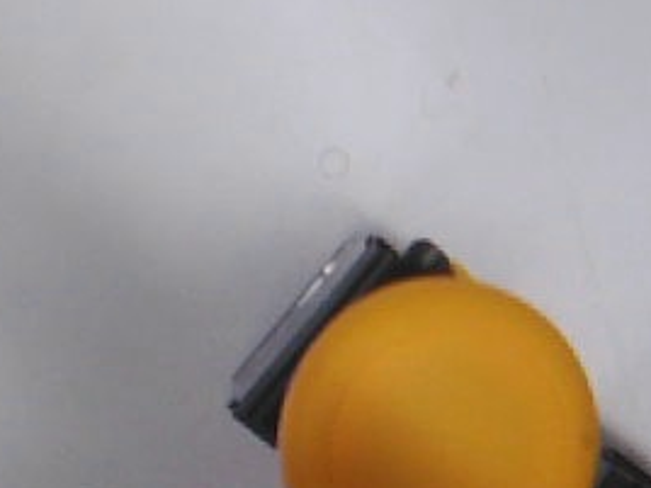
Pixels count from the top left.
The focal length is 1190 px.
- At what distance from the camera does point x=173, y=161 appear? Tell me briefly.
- Looks like 8 in.
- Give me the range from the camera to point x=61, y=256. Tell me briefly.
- Maybe 8 in.
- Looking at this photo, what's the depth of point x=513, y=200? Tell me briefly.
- Around 9 in.
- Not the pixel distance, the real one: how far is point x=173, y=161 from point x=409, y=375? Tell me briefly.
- About 3 in apart.
